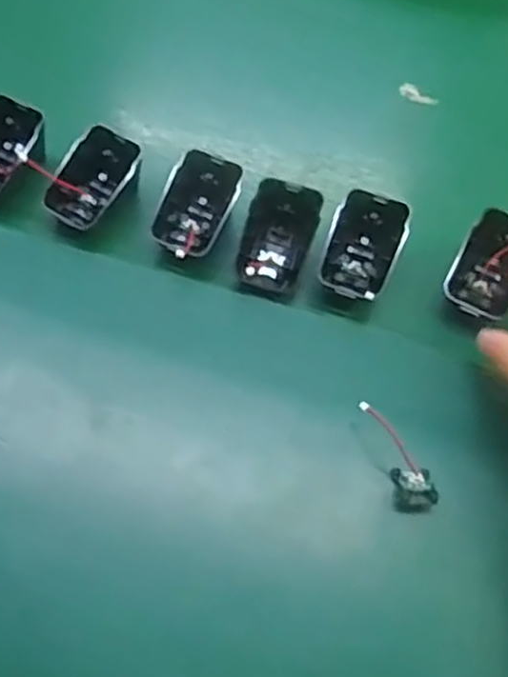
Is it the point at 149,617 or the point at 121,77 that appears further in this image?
the point at 121,77

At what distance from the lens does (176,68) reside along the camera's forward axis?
103.9 centimetres

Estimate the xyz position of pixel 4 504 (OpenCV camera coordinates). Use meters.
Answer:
(-0.144, 0.096, 0.405)

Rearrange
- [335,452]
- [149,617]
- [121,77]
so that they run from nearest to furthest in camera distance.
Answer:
1. [149,617]
2. [335,452]
3. [121,77]

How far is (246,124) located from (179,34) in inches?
6.43

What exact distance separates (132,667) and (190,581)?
0.169 ft

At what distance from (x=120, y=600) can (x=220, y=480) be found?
3.29 inches

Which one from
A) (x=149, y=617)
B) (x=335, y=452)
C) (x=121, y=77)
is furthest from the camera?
(x=121, y=77)

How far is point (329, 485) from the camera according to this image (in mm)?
408

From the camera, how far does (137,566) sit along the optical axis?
38.6 centimetres

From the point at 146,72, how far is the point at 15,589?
848mm

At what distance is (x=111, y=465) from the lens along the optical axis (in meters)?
0.408

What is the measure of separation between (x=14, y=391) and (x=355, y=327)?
0.218 meters

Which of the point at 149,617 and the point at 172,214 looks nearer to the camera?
the point at 149,617

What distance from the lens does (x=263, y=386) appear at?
43.6 centimetres

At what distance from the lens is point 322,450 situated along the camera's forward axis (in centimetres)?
41.6

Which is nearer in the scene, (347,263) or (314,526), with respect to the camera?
(314,526)

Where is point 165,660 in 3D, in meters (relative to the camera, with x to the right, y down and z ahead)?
(-0.046, 0.167, 0.367)

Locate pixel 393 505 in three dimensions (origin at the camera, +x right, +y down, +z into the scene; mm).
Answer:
(77, 94, 410)

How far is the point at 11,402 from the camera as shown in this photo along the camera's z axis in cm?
42.7

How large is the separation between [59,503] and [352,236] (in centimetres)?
25.3

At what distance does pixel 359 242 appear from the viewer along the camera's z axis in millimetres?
484

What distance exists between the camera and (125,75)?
1.057 m
